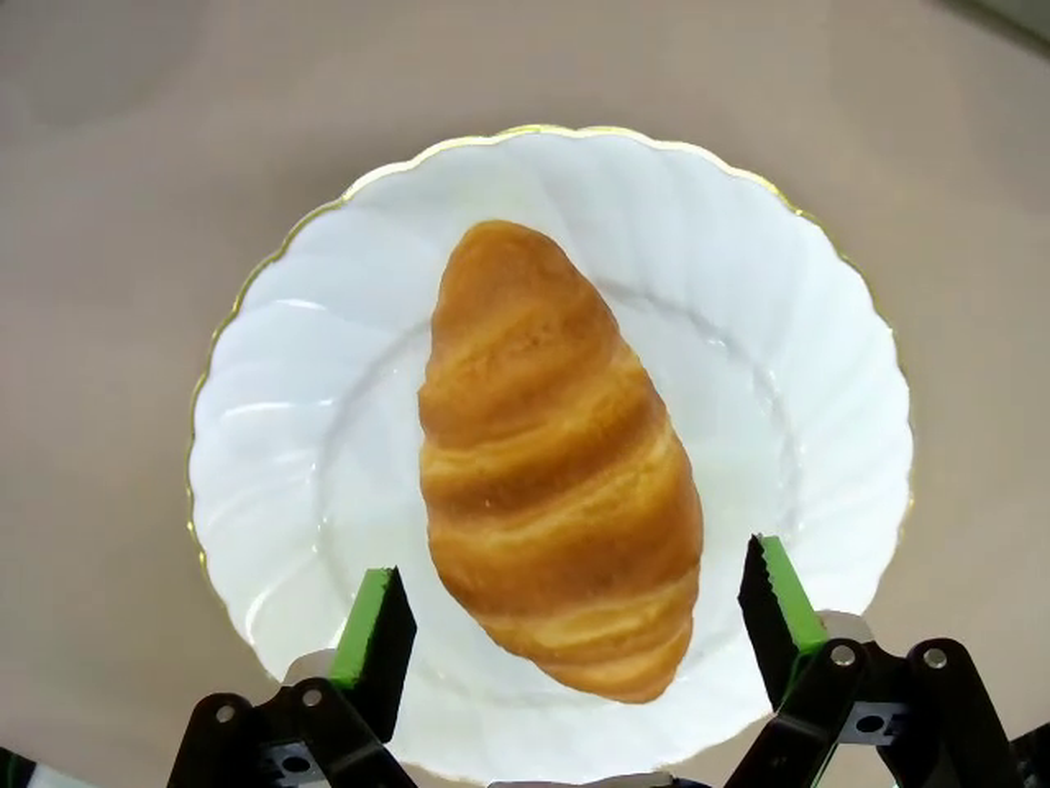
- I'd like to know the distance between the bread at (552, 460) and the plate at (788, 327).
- 7.6 cm
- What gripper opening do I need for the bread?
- 6.3 cm
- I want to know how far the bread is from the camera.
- 12.4 cm
